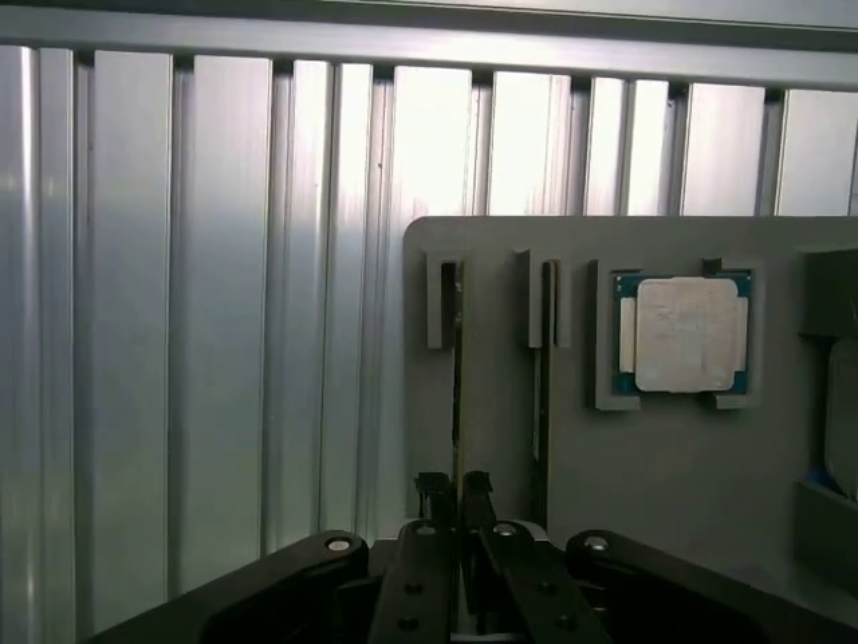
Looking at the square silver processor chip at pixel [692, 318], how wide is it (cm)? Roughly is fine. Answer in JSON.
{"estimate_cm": 4}
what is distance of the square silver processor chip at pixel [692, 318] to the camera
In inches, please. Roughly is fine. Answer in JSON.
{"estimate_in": 8}
